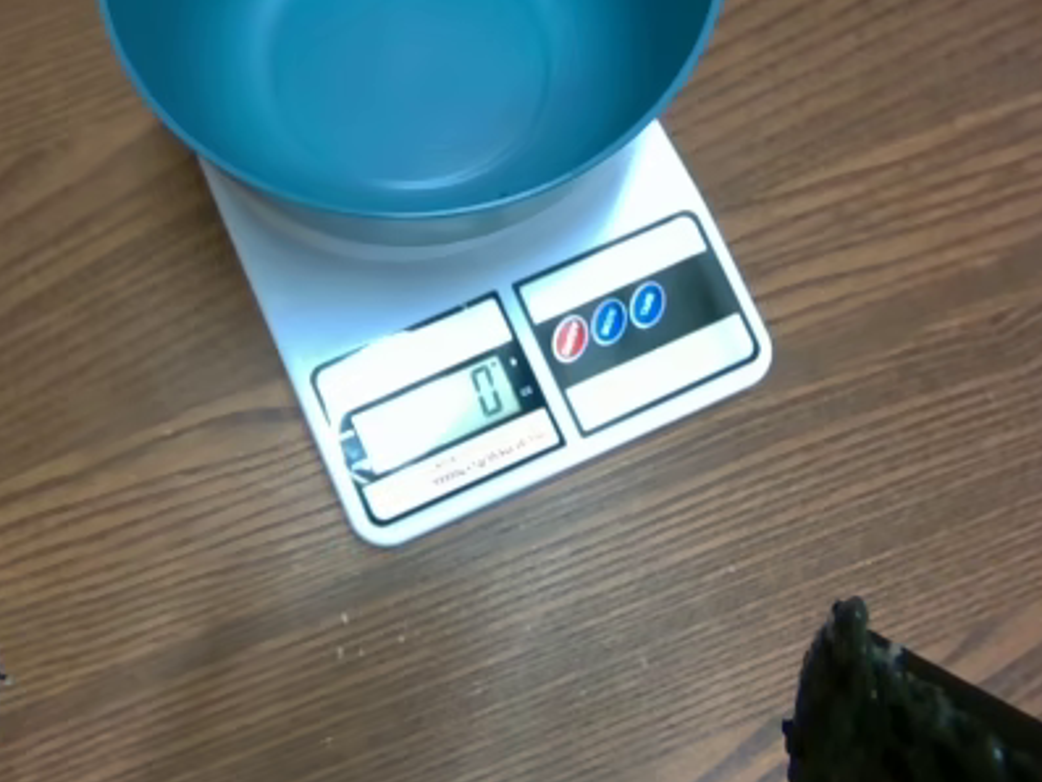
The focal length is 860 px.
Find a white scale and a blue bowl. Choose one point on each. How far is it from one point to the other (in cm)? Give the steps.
White scale: at (500, 350), depth ≈ 28.1 cm
Blue bowl: at (408, 45), depth ≈ 28.5 cm
Offset across the image ≈ 10.6 cm
Depth offset = 28.5 − 28.1 = 0.4 cm
Total distance = √(offset across the image² + depth offset²) = √(10.6² + 0.4²) = 10.6 cm
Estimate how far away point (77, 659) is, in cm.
27.8
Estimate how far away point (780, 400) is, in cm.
29.5
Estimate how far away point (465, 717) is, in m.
0.272
